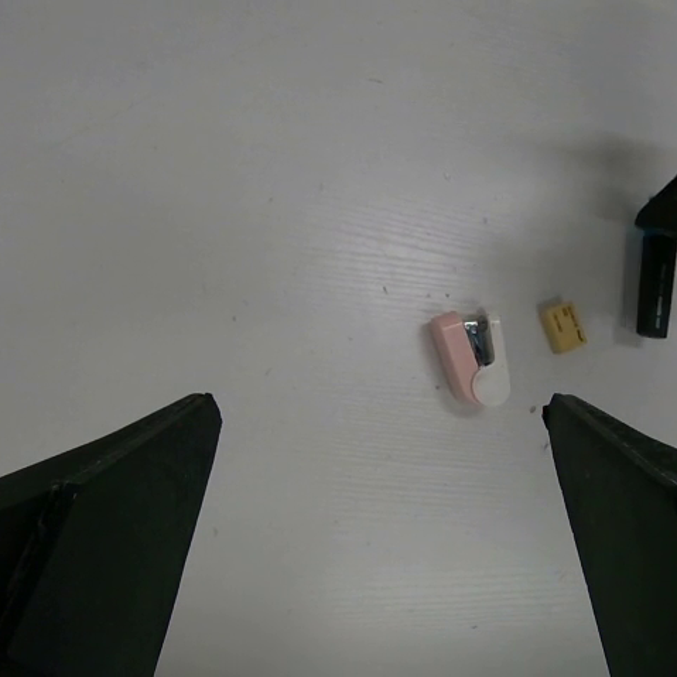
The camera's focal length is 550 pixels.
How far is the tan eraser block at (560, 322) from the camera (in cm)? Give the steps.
Physical size ≈ 3.2 cm
Edges: (555, 306), (571, 350)
Size in the image = √((571 - 555)² + (350 - 306)²) = 47 px
Distance from the camera = focal length × physical size / size in the image = 550 × 3.2 / 47 = 37.4 cm
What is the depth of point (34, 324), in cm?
31.2
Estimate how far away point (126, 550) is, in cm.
10.1
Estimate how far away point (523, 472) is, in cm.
37.6
